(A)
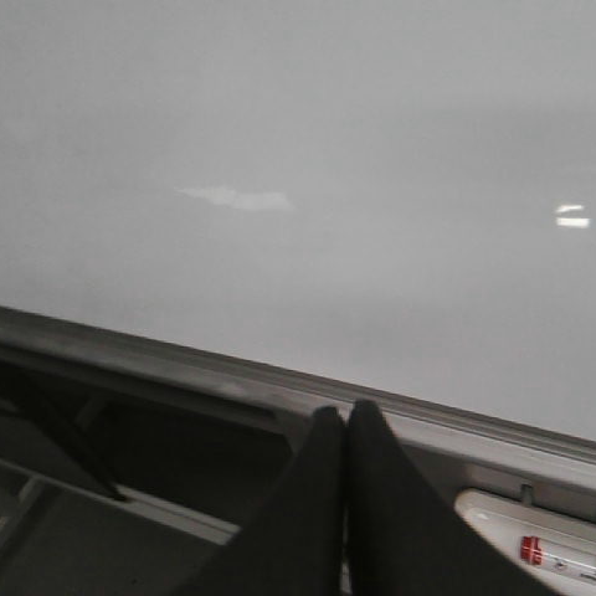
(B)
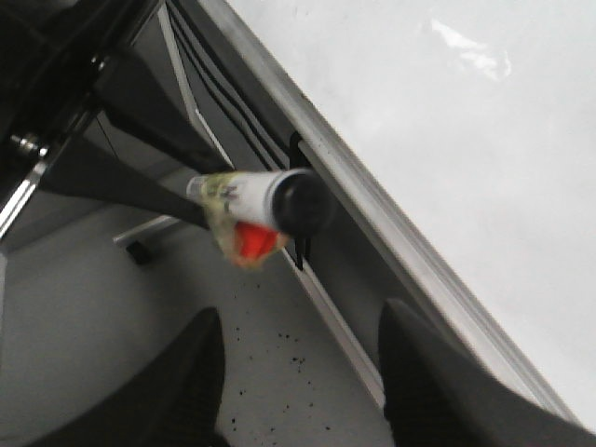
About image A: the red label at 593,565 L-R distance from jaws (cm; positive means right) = +13.8
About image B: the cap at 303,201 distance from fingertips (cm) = 3.9
